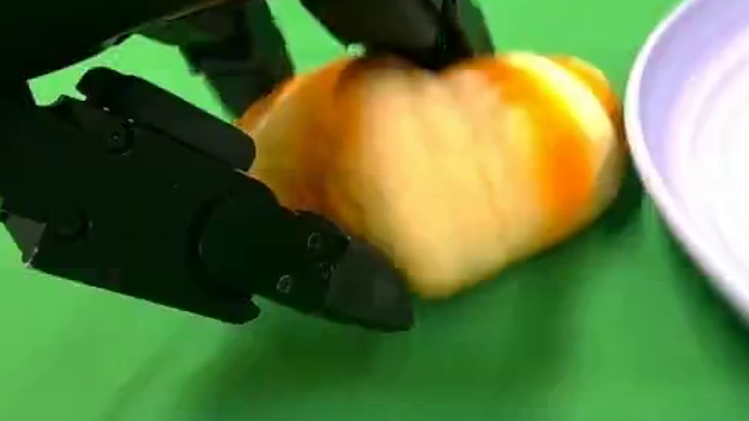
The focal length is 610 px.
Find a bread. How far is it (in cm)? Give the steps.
Position in the image: (448, 167)
Endpoints: (429, 71), (437, 297)
Span in pixels = √((437 - 429)² + (297 - 71)²) = 226 px
Physical span ≈ 5.1 cm
Distance = focal length × physical span / span in pixels = 610 × 5.1 / 226 = 13.8 cm
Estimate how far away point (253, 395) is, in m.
0.141
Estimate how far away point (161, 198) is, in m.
0.098
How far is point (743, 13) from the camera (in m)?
0.184
